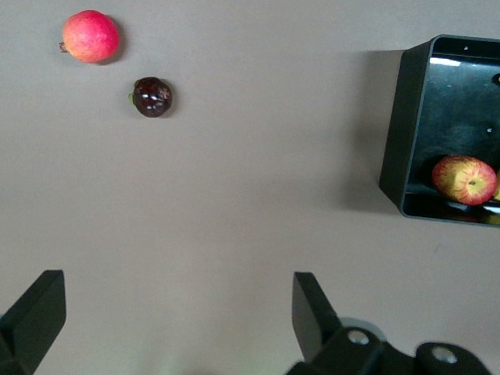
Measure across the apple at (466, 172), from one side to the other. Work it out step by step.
True span ≈ 6.5 cm
Edge pixels: (457, 200), (471, 157)
Apparent span = √((471 - 457)² + (200 - 157)²) = 45 px
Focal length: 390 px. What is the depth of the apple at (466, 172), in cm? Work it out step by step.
Depth = focal length × true span / apparent span = 390 × 6.5 / 45 = 56.3 cm
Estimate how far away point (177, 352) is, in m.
0.69
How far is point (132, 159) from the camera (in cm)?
63.7
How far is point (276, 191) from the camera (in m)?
0.63
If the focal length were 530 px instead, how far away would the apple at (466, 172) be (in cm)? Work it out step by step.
Depth = focal length × true span / apparent span = 530 × 6.5 / 45 = 76.6 cm
